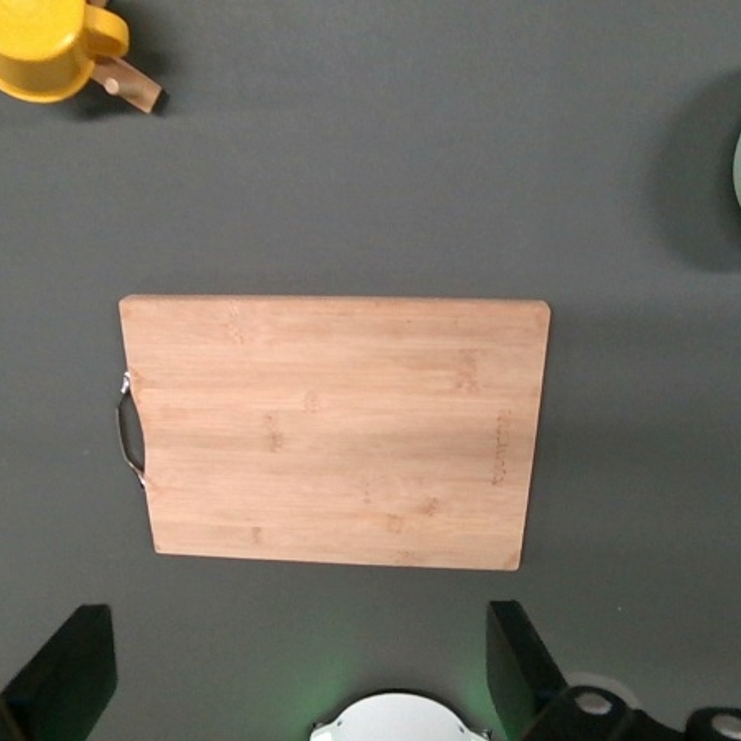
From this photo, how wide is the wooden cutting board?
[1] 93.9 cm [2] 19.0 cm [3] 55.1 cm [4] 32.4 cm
4
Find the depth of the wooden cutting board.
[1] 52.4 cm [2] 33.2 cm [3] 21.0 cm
1
